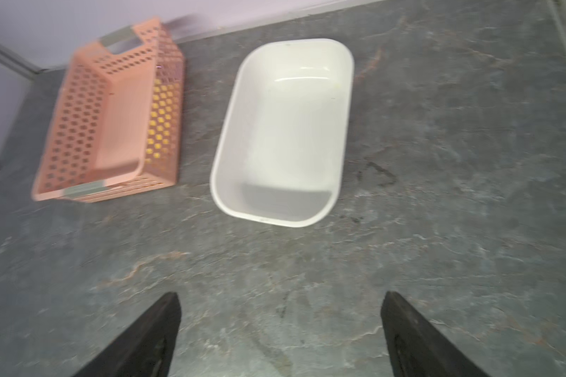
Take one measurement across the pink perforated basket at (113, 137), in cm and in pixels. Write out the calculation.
Physical span ≈ 22.4 cm
Opposite edges: (55, 106), (181, 114)
Span in pixels = √((181 - 55)² + (114 - 106)²) = 126 px
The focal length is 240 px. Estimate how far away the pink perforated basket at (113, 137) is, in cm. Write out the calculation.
Distance = focal length · physical span / span in pixels = 240 · 22.4 / 126 = 42.7 cm
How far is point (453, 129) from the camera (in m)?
0.306
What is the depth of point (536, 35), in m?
0.315
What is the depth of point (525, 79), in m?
0.302
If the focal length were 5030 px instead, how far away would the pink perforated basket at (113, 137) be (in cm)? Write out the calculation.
Distance = focal length · physical span / span in pixels = 5030 · 22.4 / 126 = 894.2 cm
